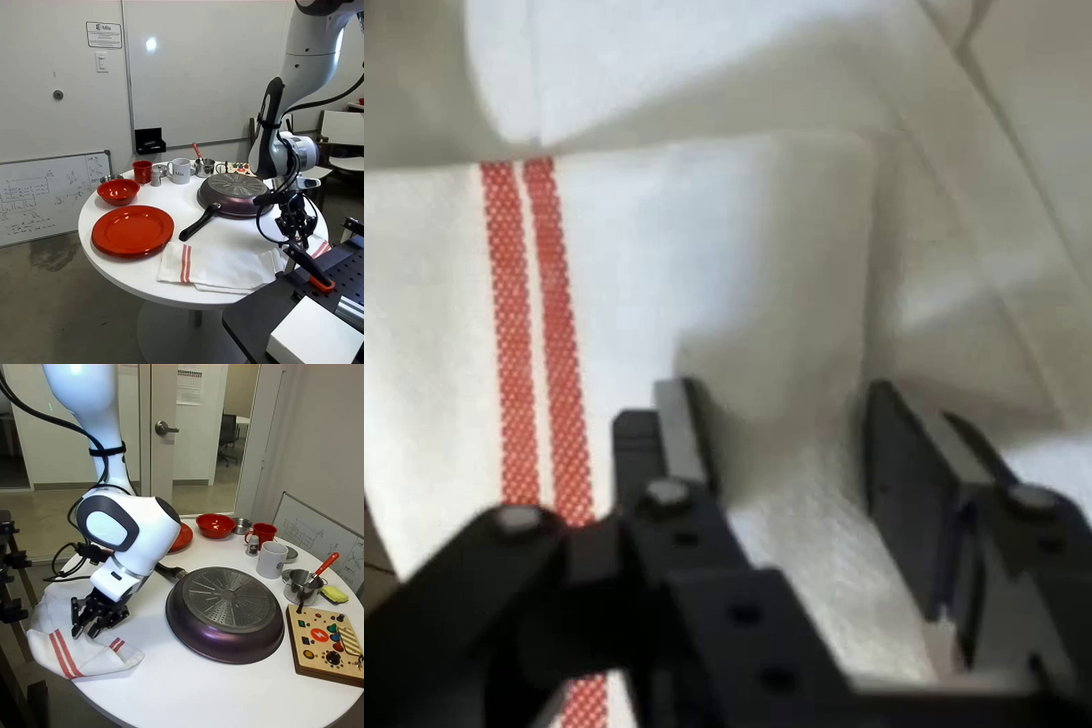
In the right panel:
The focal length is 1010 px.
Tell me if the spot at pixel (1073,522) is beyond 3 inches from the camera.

yes

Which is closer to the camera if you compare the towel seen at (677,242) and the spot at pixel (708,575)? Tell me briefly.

the spot at pixel (708,575)

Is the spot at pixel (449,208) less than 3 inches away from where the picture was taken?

no

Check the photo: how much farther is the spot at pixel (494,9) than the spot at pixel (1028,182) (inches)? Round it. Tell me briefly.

Looks like 1 inch.

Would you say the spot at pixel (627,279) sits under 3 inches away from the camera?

no

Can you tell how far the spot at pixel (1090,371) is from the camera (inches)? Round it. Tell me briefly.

Estimated at 6 inches.

